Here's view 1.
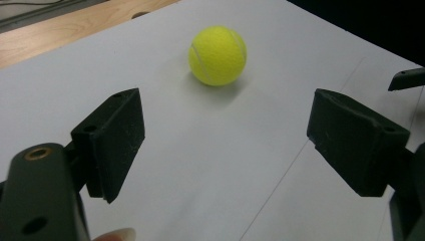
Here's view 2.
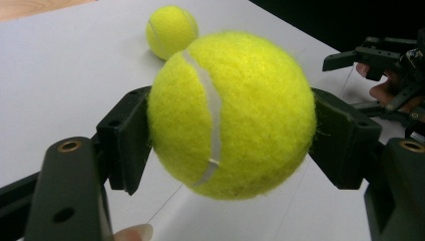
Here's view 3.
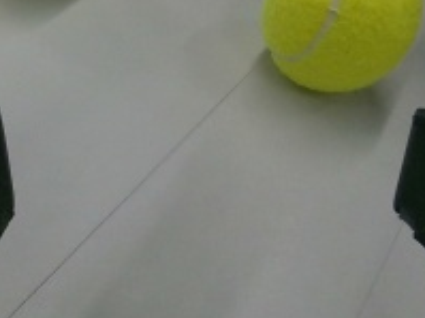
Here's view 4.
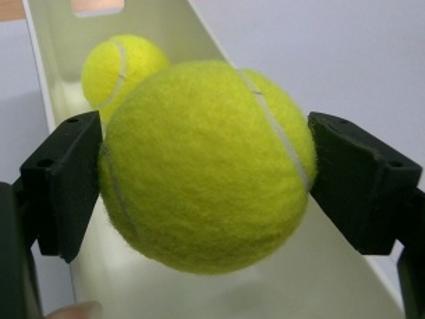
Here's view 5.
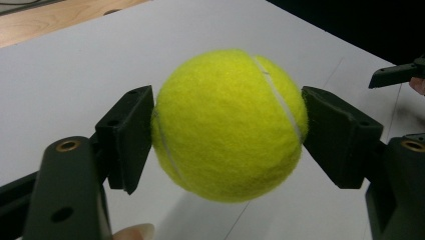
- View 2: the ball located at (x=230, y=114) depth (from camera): 74 mm.
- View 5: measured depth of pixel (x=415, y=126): 285 mm.
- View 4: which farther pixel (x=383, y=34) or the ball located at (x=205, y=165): Pixel (x=383, y=34).
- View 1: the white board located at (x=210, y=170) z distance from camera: 203 mm.
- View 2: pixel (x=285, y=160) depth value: 79 mm.
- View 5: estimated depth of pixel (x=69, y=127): 193 mm.
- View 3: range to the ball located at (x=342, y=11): 182 mm.
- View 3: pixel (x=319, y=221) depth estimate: 187 mm.
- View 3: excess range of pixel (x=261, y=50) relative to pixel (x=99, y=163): 61 mm.
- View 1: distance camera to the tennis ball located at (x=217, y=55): 223 mm.
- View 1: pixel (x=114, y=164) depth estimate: 77 mm.
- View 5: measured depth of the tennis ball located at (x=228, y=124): 78 mm.
